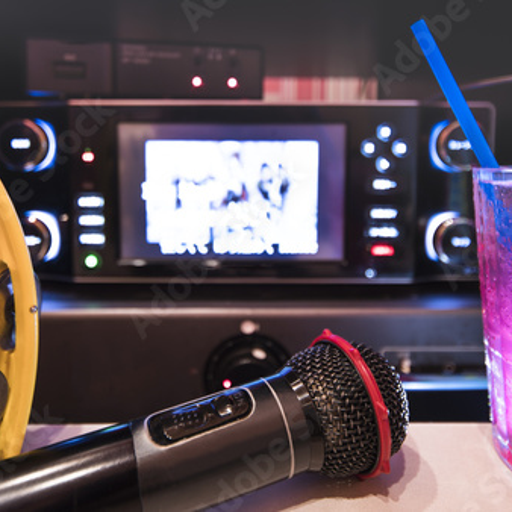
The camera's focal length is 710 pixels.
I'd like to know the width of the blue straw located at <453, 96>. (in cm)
0.7 cm.
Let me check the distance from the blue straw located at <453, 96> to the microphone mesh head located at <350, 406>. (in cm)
15.0 cm.
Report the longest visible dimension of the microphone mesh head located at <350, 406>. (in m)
0.056 m.
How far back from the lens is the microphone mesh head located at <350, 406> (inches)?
11.7 in.
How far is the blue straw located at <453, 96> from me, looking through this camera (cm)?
32.8 cm.
